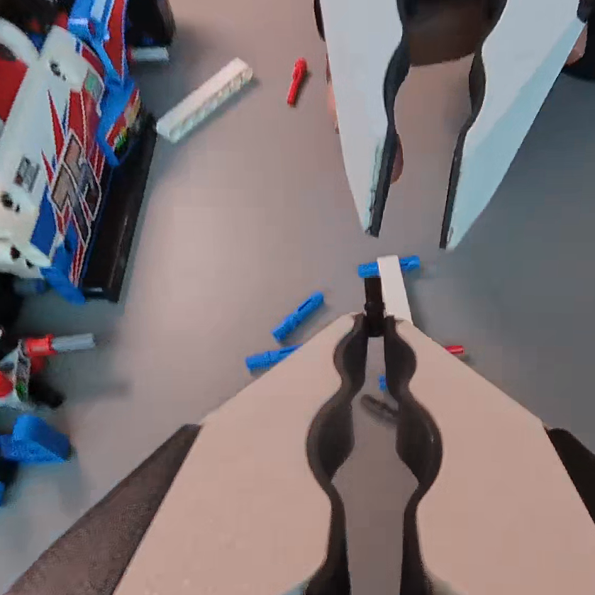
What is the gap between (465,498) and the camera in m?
0.076

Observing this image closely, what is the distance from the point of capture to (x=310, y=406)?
9.9cm

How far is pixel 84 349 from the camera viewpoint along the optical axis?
9.00 inches

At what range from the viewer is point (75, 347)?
0.212m

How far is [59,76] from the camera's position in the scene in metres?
0.252

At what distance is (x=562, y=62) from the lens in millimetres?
151

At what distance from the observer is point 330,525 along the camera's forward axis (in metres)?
0.074

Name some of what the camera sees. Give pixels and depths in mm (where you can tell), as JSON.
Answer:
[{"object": "small black pin", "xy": [371, 301]}, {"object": "white beam", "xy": [206, 98], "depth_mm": 286}]

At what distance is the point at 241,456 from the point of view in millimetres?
89
